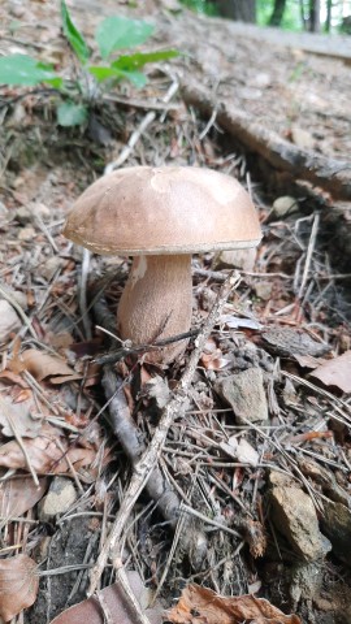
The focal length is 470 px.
If I'm looking through this camera, how far away is the mushroom cap rim?
[A] 0.21 meters [B] 0.32 meters
[A] 0.21 meters
How much distance separates the camera from the mushroom at (160, 239)?
[A] 0.21 meters [B] 0.13 meters [C] 0.35 meters [D] 0.08 meters
[A] 0.21 meters
Do you know how wide the mushroom at (160, 239) is?
[A] 0.16 meters [B] 0.29 meters [C] 0.09 meters
[C] 0.09 meters
